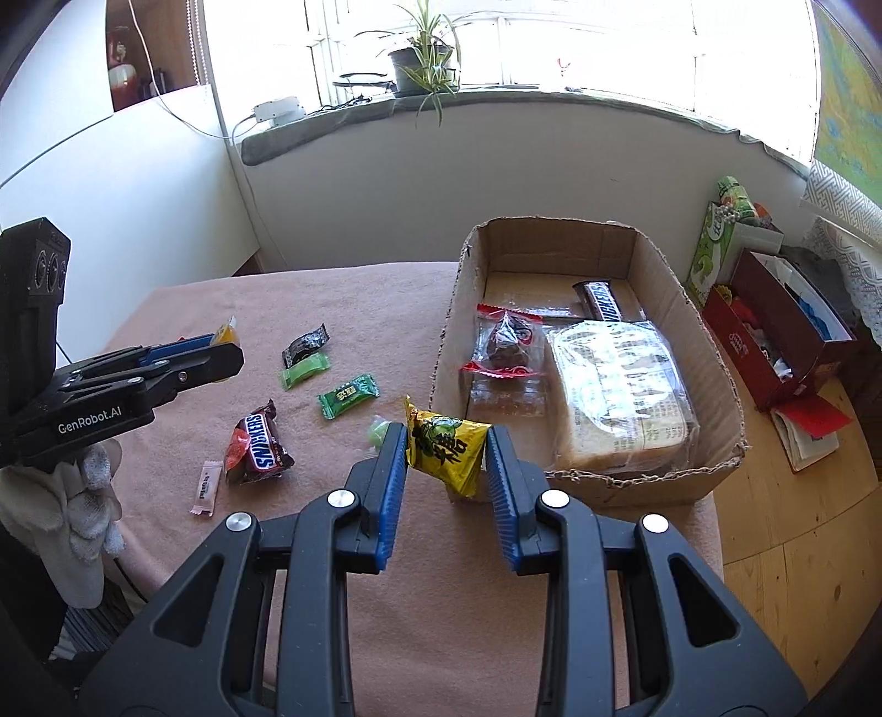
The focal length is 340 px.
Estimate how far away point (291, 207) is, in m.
0.748
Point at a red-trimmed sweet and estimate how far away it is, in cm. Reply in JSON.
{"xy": [504, 344], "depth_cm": 22.7}
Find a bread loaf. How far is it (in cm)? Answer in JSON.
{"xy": [619, 390], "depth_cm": 17.6}
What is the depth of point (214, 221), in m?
0.658
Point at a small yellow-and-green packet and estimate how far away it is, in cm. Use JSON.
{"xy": [448, 448], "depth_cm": 11.4}
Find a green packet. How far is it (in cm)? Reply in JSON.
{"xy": [348, 395], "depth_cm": 25.2}
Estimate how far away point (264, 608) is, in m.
0.051
